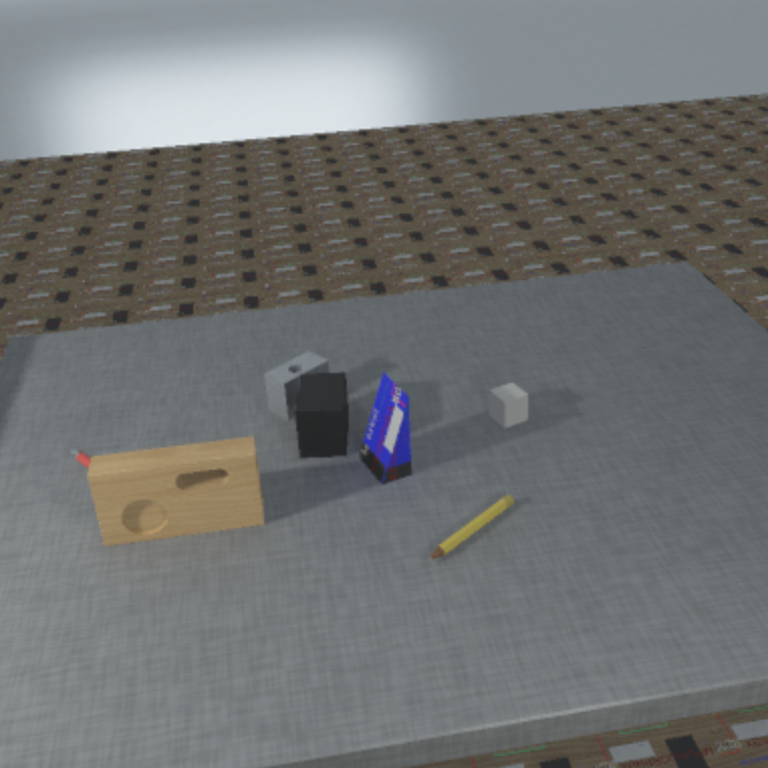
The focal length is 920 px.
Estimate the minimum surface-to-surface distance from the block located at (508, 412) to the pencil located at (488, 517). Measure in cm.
12
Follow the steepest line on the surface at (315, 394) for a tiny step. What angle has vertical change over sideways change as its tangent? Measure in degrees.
0
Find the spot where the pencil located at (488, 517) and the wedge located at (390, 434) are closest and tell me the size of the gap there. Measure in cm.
10
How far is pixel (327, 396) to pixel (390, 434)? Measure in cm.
9
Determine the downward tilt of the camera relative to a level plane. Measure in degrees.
31
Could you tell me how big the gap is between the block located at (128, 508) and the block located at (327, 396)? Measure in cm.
8
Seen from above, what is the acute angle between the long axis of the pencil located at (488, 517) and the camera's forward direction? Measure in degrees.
47
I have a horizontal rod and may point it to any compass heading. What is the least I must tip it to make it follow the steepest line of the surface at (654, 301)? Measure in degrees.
0
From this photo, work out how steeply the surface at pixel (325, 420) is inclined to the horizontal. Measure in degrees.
88
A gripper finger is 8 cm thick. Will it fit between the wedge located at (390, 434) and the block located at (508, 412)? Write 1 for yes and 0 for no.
1
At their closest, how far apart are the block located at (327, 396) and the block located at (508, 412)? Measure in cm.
15
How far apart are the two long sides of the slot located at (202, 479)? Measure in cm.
2
